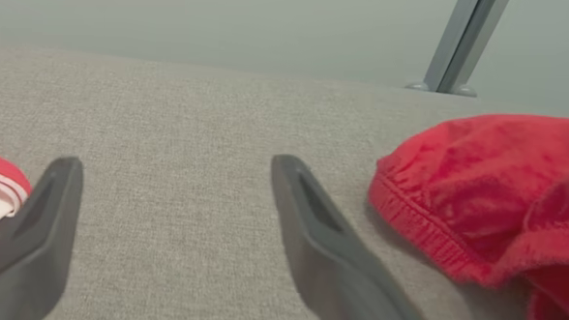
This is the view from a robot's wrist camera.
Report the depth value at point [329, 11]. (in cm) 67.0 cm
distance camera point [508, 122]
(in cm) 23.5 cm
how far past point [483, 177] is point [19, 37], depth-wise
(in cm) 39.0 cm
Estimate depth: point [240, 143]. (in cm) 30.1 cm
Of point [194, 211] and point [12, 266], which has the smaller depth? point [12, 266]
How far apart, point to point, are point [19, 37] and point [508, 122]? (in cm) 62.4 cm
